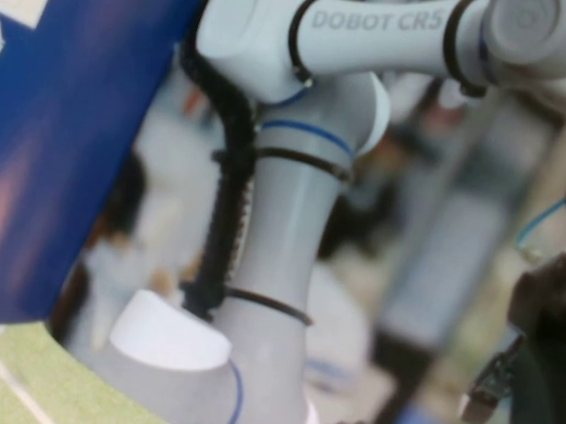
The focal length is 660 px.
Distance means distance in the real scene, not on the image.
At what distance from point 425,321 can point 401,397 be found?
17 mm

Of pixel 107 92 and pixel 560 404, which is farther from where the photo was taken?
pixel 107 92

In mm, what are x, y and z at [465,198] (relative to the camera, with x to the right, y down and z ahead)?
(37, -3, 133)

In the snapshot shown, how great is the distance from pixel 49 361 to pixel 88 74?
7.9cm

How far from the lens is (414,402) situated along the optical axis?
0.136 metres

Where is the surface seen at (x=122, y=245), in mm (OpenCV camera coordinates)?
(-36, 7, 150)

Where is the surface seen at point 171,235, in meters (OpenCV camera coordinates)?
(-0.025, 0.005, 0.147)

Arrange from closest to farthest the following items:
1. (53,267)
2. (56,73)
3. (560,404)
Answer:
1. (560,404)
2. (56,73)
3. (53,267)

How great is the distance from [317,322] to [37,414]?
7.9 cm

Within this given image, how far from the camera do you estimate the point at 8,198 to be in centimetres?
13.2

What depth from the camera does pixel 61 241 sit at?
14.6 centimetres

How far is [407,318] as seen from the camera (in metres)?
0.137

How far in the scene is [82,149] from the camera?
13.6 cm

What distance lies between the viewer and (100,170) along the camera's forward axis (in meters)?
0.143

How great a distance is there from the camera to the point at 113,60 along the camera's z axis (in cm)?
13.1

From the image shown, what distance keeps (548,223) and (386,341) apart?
4.0cm

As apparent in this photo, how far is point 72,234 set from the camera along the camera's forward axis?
0.147 meters

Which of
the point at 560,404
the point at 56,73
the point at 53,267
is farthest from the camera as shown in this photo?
the point at 53,267

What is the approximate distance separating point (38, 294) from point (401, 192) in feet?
0.272

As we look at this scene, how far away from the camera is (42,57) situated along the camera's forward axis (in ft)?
0.401

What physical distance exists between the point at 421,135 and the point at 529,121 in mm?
21

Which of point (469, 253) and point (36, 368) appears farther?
point (36, 368)
